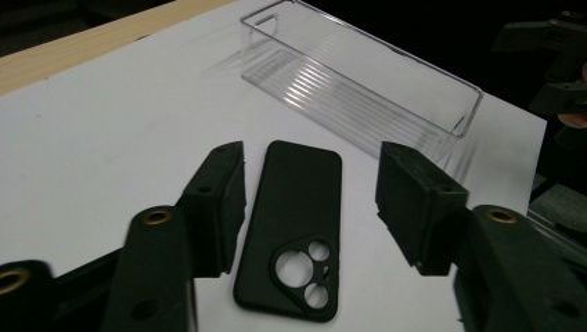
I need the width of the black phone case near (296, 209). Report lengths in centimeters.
7.5 centimeters
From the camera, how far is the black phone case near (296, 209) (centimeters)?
26.6 centimeters
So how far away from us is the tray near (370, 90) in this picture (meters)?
0.284 meters
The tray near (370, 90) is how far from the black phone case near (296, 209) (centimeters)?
13.1 centimeters
